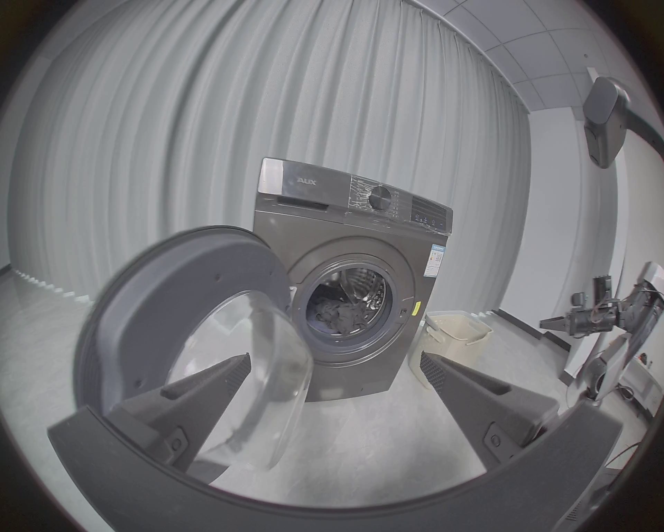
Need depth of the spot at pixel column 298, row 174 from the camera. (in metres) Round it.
0.38 m
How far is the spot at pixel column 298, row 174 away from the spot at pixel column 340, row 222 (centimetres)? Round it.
15 cm
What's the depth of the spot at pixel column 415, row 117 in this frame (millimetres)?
884 mm
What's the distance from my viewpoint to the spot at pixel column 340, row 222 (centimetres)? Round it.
44 cm
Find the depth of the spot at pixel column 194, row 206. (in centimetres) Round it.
76 cm
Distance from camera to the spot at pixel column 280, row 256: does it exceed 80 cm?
no
